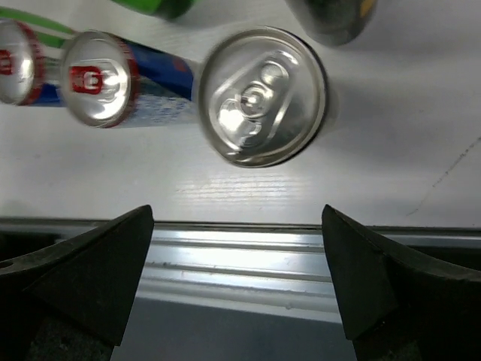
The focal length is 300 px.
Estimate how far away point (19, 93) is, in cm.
18.7
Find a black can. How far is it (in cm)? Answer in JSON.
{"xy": [333, 22], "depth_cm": 17.9}
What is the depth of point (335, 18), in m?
0.174
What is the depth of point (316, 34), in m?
0.213
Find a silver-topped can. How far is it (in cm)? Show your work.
Position in the image: (261, 97)
Endpoints: (246, 31), (279, 162)
Apparent size = sqrt((279 - 246)**2 + (162 - 31)**2) = 135 px
True size ~ 5.3 cm
Depth = focal length * true size / apparent size = 300 * 5.3 / 135 = 11.8 cm
